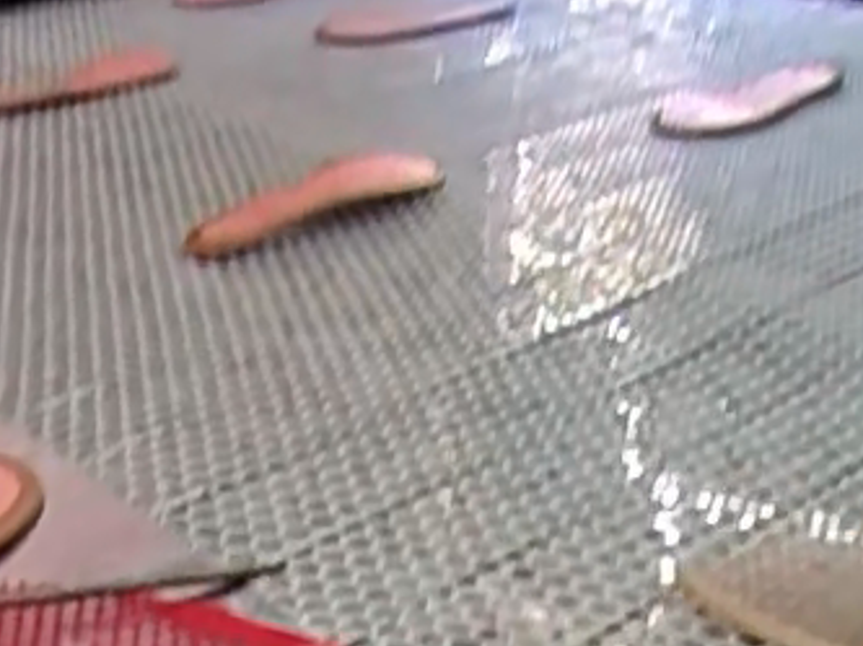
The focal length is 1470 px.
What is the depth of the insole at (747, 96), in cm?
131.2
